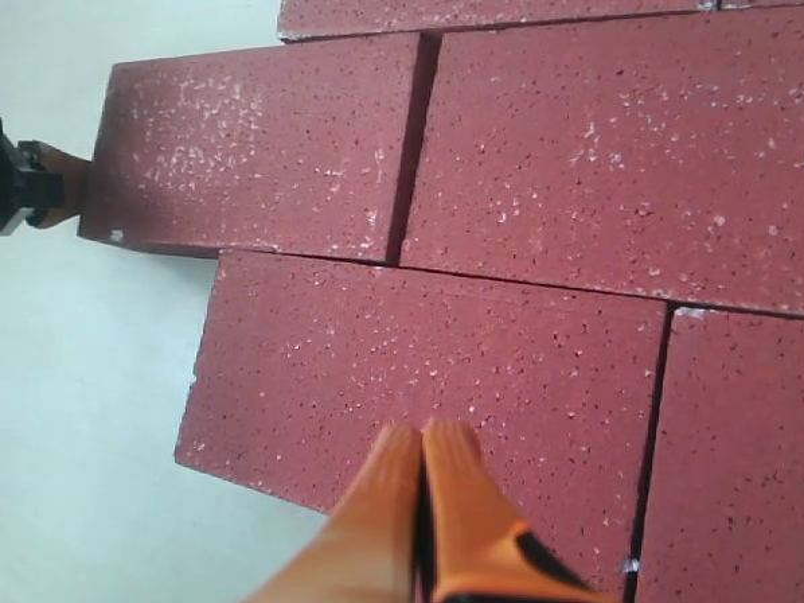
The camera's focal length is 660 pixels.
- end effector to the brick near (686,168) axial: 7 inches.
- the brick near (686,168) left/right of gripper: Right.
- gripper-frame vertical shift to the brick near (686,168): Up 1 inch.
